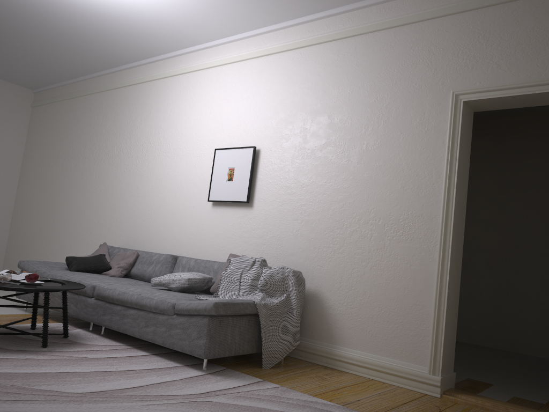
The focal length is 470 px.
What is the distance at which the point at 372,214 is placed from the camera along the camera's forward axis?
3.92 metres

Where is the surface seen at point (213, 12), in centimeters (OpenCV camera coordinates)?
(-81, -195, 477)

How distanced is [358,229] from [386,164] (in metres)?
0.59

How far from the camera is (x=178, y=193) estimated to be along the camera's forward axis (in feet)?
17.9

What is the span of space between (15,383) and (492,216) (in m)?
5.91

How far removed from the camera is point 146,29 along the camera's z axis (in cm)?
533

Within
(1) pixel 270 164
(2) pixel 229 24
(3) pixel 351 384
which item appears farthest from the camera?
(2) pixel 229 24

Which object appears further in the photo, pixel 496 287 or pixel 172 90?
pixel 496 287

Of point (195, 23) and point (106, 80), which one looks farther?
point (106, 80)

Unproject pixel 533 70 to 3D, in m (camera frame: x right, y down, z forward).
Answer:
(1.68, -0.95, 3.33)

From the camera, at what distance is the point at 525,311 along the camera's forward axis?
615 cm

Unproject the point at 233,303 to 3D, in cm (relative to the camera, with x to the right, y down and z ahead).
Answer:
(-43, 69, 338)

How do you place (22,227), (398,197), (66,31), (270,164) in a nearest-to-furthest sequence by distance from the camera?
(398,197) → (270,164) → (66,31) → (22,227)

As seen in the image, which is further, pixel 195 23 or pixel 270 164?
pixel 195 23

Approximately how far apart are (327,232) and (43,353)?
234 cm

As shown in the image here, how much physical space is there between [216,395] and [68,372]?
36.7 inches

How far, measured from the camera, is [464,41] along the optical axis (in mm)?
3676

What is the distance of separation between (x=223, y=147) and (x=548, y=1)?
322cm

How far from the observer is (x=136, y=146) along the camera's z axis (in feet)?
20.1

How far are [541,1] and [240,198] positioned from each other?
3.01m

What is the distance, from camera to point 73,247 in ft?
21.9

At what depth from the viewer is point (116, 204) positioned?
20.3 feet

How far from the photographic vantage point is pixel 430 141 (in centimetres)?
371
